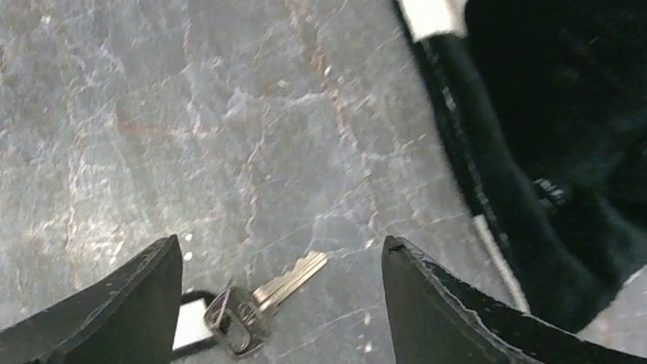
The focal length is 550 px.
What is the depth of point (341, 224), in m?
0.224
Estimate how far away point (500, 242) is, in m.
0.218
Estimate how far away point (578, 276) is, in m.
0.209
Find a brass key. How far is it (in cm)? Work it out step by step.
Pixel: (239, 312)
Edge pixels: (220, 340), (302, 258)
Apparent size = sqrt((302 - 220)^2 + (340 - 258)^2) = 116 px
True size ≈ 4.4 cm
Depth = focal length * true size / apparent size = 550 * 4.4 / 116 = 20.9 cm
